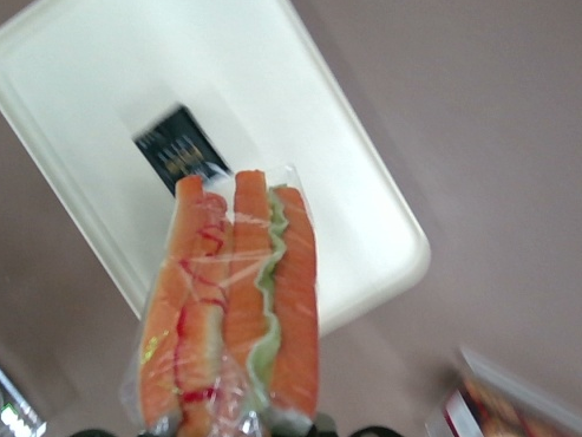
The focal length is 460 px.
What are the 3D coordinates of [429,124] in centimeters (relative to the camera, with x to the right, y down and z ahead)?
(12.2, -8.3, 40.8)

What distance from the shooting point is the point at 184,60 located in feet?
1.322

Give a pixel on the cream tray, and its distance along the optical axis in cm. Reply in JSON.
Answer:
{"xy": [84, 78], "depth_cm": 40.7}

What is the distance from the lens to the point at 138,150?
0.413m

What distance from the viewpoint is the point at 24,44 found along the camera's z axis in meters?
0.405

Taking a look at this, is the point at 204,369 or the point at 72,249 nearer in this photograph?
the point at 204,369

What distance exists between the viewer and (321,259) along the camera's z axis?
1.386 ft

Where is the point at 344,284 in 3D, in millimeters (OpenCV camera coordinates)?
(49, 61, 424)

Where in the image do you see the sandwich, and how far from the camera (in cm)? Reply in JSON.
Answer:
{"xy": [233, 314], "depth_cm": 12.0}

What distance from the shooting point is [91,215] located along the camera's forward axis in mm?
421

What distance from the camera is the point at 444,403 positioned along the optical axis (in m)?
0.399

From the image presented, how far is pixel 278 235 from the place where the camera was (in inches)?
5.98

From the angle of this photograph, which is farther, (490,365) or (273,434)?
(490,365)

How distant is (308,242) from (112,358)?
0.364 meters

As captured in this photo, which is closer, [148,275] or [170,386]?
[170,386]

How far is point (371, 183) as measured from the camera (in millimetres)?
413

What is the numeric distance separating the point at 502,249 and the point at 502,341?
0.292 feet

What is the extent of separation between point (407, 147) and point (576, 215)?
0.166 meters

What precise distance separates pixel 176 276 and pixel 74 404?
40.4cm
